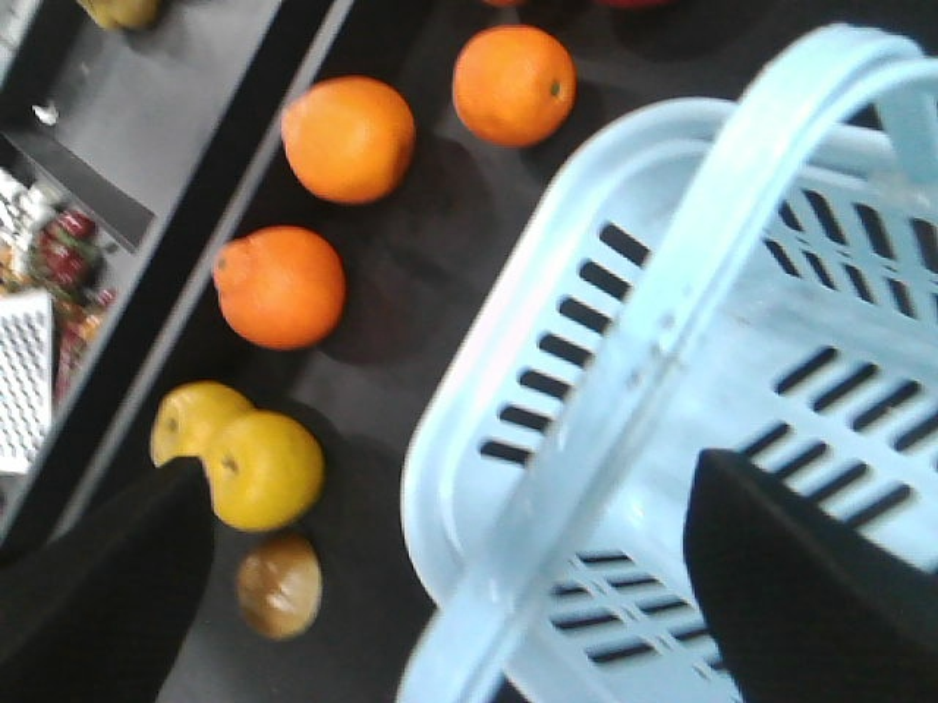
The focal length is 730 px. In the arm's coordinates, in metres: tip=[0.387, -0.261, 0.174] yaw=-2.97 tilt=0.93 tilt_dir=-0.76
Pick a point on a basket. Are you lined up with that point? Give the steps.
Basket: at (718, 281)
Going straight down, the gripper lands at: (525, 510)
Offset right in the picture ≈ 0.041 m
Offset up in the picture ≈ 0.036 m
Picture right, in the arm's axes = (cos(yaw), sin(yaw)) = (cos(-2.97), sin(-2.97)) = (-0.985, -0.171)
Picture up, in the arm's axes = (-sin(yaw), cos(yaw)) = (0.171, -0.985)
Move = offset right · picture right + offset up · picture up = 0.041 · (-0.985, -0.171) + 0.036 · (0.171, -0.985) = (-0.034, -0.042) m
Target = tip + move = (0.387, -0.261) + (-0.034, -0.042) = (0.353, -0.303) m
Length of the move = √((-0.034)² + (-0.042)²) = 0.054 m
Lined up (within 0.02 m)? 0.054 ≥ 0.02, so no
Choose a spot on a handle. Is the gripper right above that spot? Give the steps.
Handle: at (783, 117)
Going straight down, the gripper lands at: (525, 510)
Offset right in the picture ≈ 0.055 m
Offset up in the picture ≈ 0.059 m
Picture right, in the arm's axes = (cos(yaw), sin(yaw)) = (cos(-2.97), sin(-2.97)) = (-0.985, -0.171)
Picture up, in the arm's axes = (-sin(yaw), cos(yaw)) = (0.171, -0.985)
Move = offset right · picture right + offset up · picture up = 0.055 · (-0.985, -0.171) + 0.059 · (0.171, -0.985) = (-0.044, -0.068) m
Target = tip + move = (0.387, -0.261) + (-0.044, -0.068) = (0.343, -0.329) m
Length of the move = √((-0.044)² + (-0.068)²) = 0.081 m
Lined up (within 0.02 m)? 0.081 ≥ 0.02, so no
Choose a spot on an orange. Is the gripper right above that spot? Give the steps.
Orange: at (346, 131)
Going straight down, the gripper lands at: (525, 510)
Offset right in the picture ≈ -0.243 m
Offset up in the picture ≈ 0.269 m
Picture right, in the arm's axes = (cos(yaw), sin(yaw)) = (cos(-2.97), sin(-2.97)) = (-0.985, -0.171)
Picture up, in the arm's axes = (-sin(yaw), cos(yaw)) = (0.171, -0.985)
Move = offset right · picture right + offset up · picture up = -0.243 · (-0.985, -0.171) + 0.269 · (0.171, -0.985) = (0.285, -0.223) m
Target = tip + move = (0.387, -0.261) + (0.285, -0.223) = (0.672, -0.484) m
Length of the move = √(0.285² + (-0.223)²) = 0.362 m
Lined up (within 0.02 m)? 0.362 ≥ 0.02, so no
